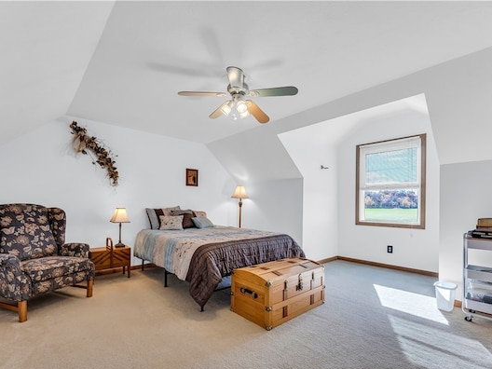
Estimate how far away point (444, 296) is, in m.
2.766
